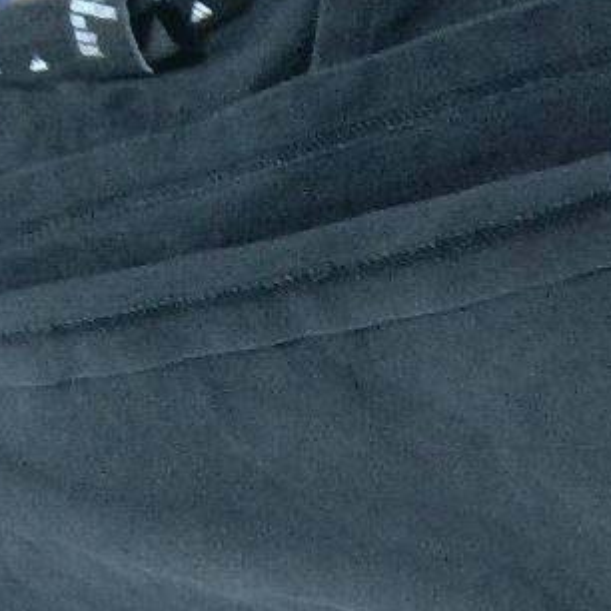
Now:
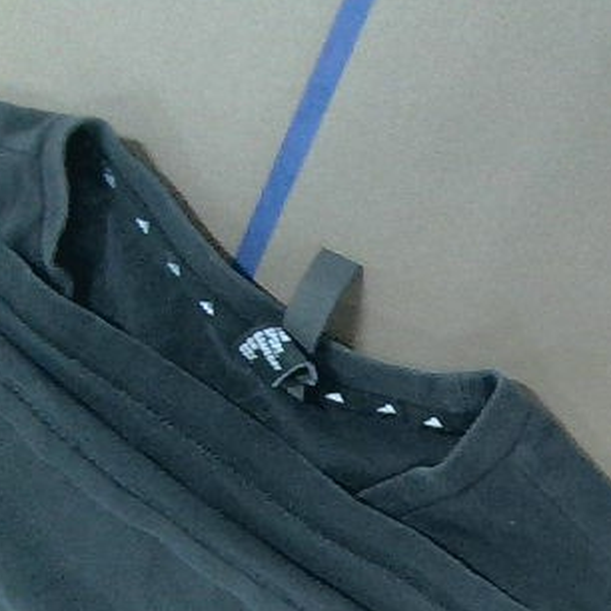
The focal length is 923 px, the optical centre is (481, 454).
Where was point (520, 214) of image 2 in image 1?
out of view
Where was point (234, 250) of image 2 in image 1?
out of view
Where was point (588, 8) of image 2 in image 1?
out of view
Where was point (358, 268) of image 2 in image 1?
out of view
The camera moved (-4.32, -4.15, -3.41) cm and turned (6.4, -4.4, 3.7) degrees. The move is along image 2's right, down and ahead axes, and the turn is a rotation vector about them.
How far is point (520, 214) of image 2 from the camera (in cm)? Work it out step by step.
In image 1: out of view, so can't triangulate
Estimated depth ≈ 30.7 cm
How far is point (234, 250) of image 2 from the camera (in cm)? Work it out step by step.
In image 1: out of view, so can't triangulate
Estimated depth ≈ 33.6 cm
